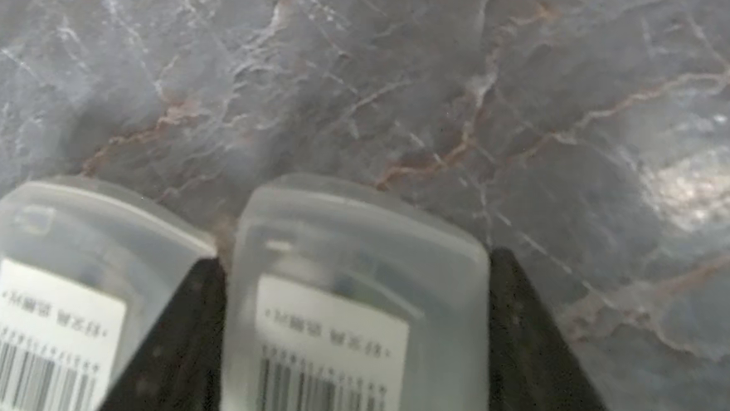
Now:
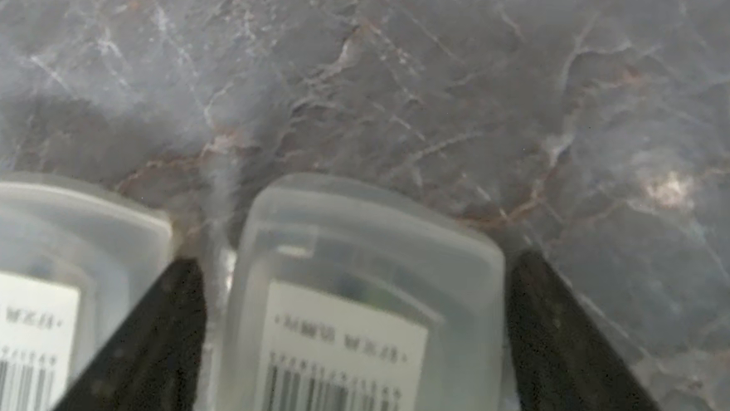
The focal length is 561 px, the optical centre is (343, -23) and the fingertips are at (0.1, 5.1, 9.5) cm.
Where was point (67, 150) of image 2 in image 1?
[39, 135]
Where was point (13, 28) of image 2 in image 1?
out of view
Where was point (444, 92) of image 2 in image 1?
[370, 44]
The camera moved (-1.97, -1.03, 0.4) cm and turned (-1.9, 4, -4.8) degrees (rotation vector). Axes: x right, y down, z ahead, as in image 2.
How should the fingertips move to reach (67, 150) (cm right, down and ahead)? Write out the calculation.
Same point in image 1: (39, 135)
Lens distortion: small
Without the rotation = (39, 135) rotated by (1.9, -4, 4.8) degrees = (-23, 93)
Parallax in x = -23 - 67 = -90 px
Pixels from centre = -23 - 343 = -366 px
Depth = (focal length * move right - pixels from centre * move ahead) / parallax = (561 * (-1.97) - (-366) * 0.4) / (-90) = (-1105.17 - (-146.4)) / (-90) = -958.77 / (-90) = 10.7 cm
Right of the camera ≈ -5.3 cm
Down from the camera ≈ 3.1 cm
Offset = (right, down, depth) - fingertips = (-5.3, 3.1, 10.7) - (0.1, 5.1, 9.5) = (-5.4, -2.0, 1.2) cm
Would closing now pinch that exact spot? no
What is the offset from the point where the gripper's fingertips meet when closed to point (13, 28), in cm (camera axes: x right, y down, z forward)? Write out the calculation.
Same point in image 1: out of view, so can't triangulate
Estimated depth ≈ 10.8 cm
Right of the camera = (x - centre x) * depth / focal length = (13 - 343) * 10.8 / 561 = -6.4 cm
Down from the camera = (y - centre y) * depth / focal length = (28 - (-23)) * 10.8 / 561 = 1.0 cm
Offset = (right, down, depth) - fingertips = (-6.4, 1.0, 10.8) - (0.1, 5.1, 9.5) = (-6.5, -4.1, 1.3) cm
Would closing now pinch that exact spot? no
